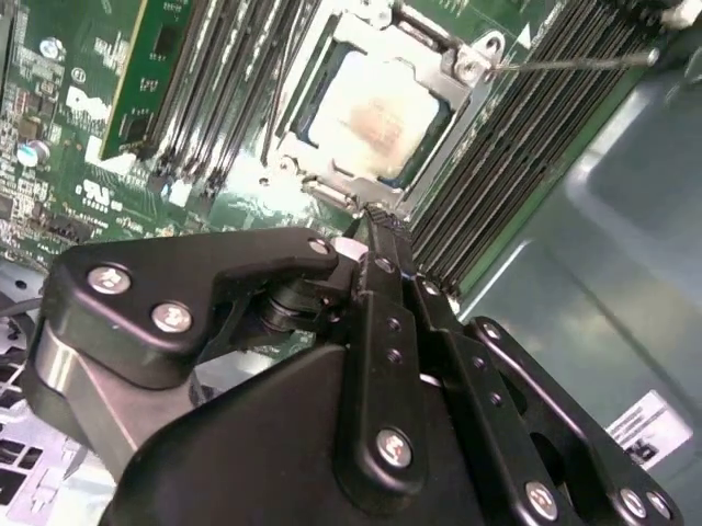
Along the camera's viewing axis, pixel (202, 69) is 6.6 in out.
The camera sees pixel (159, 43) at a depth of 5.8 in.
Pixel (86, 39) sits 6.4 in from the camera.
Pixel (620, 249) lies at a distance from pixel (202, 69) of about 6.8 in.
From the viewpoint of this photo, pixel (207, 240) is 3.6 in away.
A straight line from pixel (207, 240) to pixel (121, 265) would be 0.8 in long.
